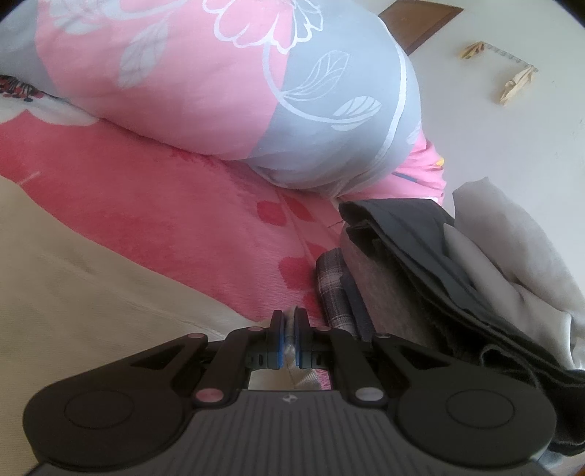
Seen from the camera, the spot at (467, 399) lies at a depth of 4.9 centimetres.
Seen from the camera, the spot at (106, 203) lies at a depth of 15.0 centimetres.
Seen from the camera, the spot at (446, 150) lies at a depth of 93.6 centimetres.
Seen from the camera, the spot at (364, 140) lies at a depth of 27.4 centimetres.
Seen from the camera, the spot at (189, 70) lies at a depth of 15.8 centimetres.
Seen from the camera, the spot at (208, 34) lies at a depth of 14.0 centimetres.
